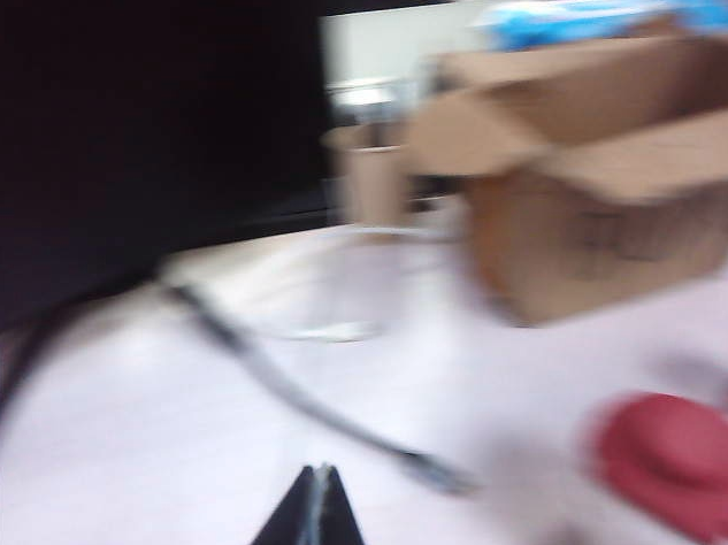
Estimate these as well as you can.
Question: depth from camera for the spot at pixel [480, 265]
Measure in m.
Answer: 0.378 m

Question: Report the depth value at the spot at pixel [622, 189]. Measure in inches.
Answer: 9.0 in

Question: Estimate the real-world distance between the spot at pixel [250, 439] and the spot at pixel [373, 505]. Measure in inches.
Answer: 3.2 in

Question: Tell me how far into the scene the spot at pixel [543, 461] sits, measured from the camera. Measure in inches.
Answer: 10.3 in

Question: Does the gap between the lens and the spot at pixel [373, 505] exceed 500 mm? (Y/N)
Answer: N

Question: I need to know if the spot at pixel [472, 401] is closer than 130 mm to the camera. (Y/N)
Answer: N

